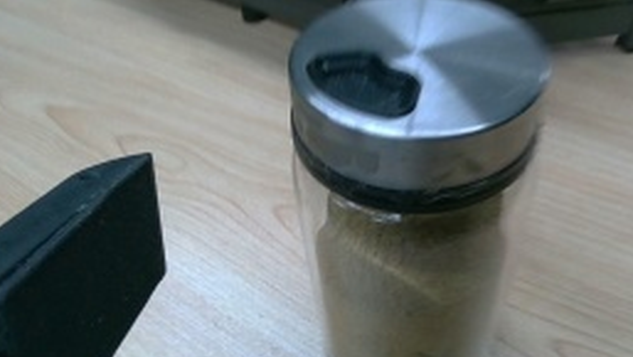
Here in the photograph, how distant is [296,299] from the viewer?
193 mm

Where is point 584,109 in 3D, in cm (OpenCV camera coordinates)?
(13.1, -3.3, 24.6)

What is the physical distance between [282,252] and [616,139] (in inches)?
6.21

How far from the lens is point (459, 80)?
0.336ft

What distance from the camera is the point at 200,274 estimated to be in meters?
0.21

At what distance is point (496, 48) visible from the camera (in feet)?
0.36

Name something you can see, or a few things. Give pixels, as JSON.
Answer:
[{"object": "glass spice jar", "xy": [417, 198]}]

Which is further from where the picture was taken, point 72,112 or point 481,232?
point 72,112

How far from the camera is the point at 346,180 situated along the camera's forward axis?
0.354 ft

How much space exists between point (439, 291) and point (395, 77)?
0.05m

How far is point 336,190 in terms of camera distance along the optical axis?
11.2 centimetres

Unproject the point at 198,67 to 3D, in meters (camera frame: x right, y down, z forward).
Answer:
(-0.067, -0.064, 0.309)

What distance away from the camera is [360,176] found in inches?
4.11

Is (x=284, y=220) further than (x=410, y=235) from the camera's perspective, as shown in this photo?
Yes

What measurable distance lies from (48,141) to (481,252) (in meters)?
0.23

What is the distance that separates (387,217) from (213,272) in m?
0.11

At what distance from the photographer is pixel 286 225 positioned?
21.8cm
